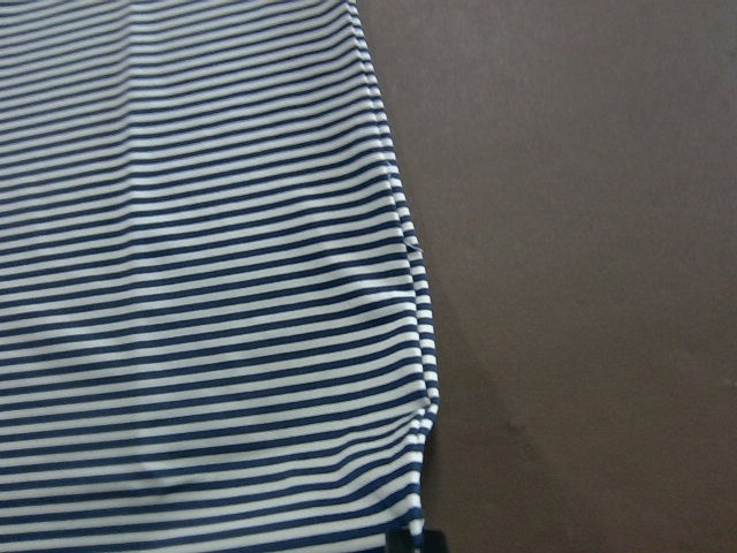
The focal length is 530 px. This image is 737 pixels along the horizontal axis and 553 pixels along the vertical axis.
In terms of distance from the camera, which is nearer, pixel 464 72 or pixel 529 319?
pixel 529 319

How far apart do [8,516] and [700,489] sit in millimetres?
249

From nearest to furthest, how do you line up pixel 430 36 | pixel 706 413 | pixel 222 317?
pixel 706 413, pixel 222 317, pixel 430 36

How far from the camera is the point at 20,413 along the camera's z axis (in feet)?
0.702

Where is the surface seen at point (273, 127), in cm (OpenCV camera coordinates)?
(-4.3, -6.5, 23.5)

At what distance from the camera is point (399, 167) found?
0.732 ft

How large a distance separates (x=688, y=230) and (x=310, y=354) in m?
0.148

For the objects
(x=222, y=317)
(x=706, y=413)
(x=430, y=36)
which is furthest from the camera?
(x=430, y=36)

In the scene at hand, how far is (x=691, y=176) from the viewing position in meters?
0.203

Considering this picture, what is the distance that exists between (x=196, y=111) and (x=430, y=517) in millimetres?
198

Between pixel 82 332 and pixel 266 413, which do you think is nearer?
pixel 266 413

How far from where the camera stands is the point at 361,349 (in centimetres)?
19.8

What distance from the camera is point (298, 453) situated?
0.192 meters

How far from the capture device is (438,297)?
8.07 inches

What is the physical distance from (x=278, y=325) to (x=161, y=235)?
0.067 m

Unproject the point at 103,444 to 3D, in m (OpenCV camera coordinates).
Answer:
(-0.102, 0.065, 0.204)

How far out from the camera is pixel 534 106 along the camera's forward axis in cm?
22.1

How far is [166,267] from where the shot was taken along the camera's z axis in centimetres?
22.2

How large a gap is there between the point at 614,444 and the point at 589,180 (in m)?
0.098

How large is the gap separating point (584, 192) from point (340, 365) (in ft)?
0.379

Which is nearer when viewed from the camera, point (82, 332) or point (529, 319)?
point (529, 319)

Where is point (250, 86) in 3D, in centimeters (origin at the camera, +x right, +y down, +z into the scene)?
(-5.5, -8.6, 24.3)

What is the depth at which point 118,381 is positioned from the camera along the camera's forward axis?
21.0 cm
